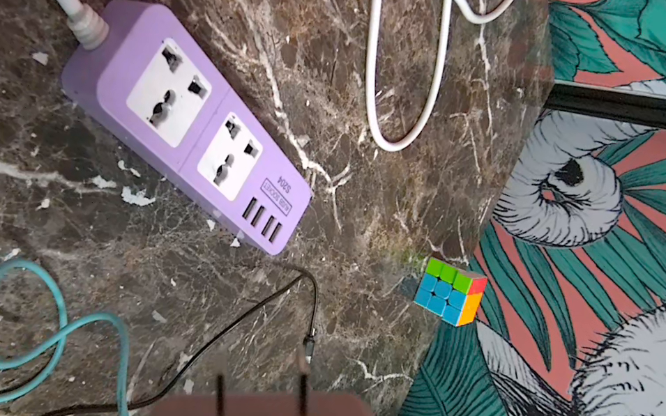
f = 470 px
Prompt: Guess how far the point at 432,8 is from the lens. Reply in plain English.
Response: 0.424 meters from the camera.

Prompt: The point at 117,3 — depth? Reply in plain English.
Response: I'd say 0.193 meters.

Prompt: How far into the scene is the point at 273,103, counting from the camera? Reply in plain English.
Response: Roughly 0.298 meters.

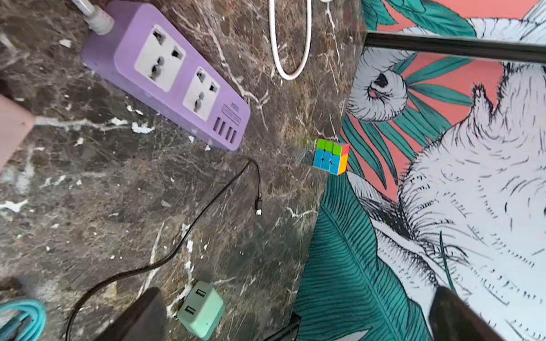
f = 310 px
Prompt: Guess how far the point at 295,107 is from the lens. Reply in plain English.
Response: 0.500 meters from the camera.

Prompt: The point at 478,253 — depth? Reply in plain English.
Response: I'd say 0.661 meters.

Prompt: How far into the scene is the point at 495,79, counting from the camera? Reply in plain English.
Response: Roughly 0.710 meters.

